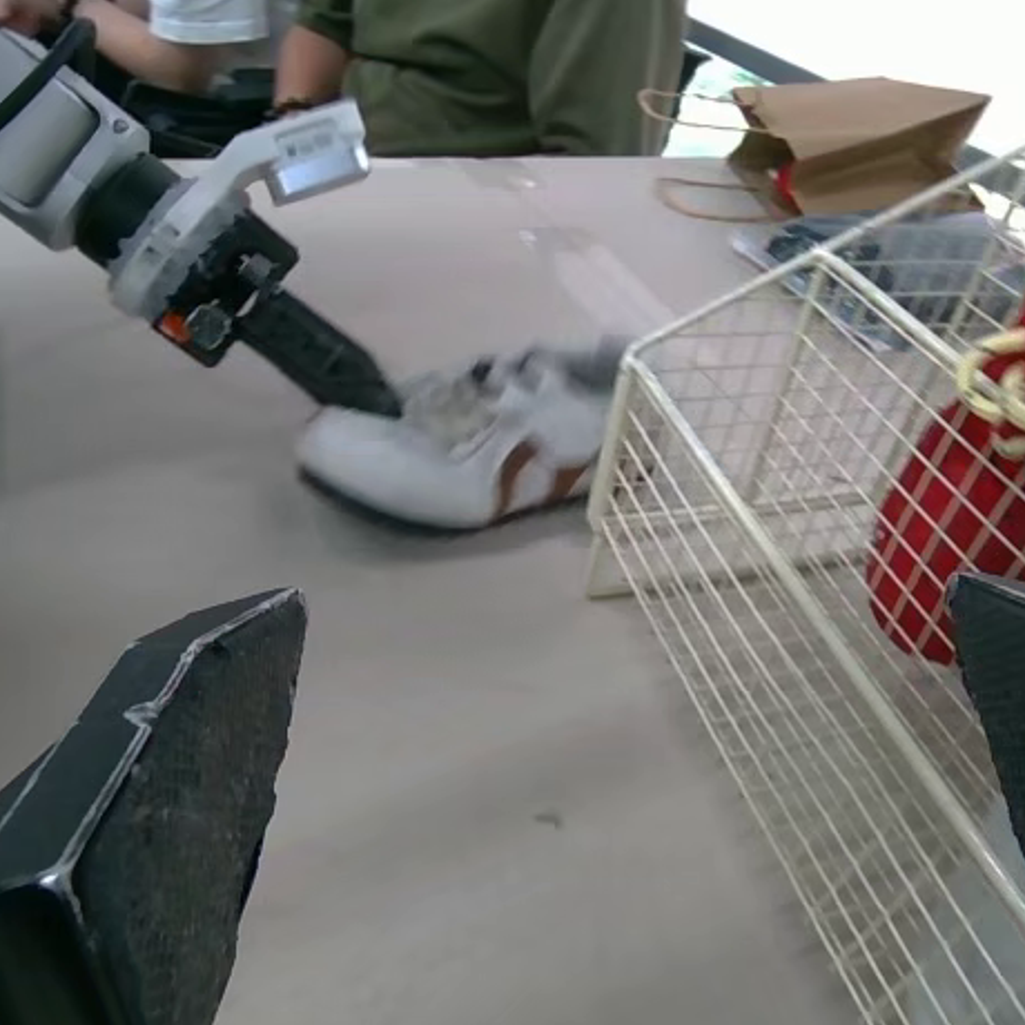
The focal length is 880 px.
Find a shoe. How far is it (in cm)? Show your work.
Position in the image: (498, 440)
Edge pixels: (450, 375), (495, 522)
Apparent size = sqrt((495 - 450)^2 + (522 - 375)^2) = 154 px
True size: about 6.6 cm
Depth = focal length * true size / apparent size = 880 * 6.6 / 154 = 37.7 cm
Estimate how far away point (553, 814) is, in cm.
26.8
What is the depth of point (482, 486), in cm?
34.6
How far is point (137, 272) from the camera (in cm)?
32.9
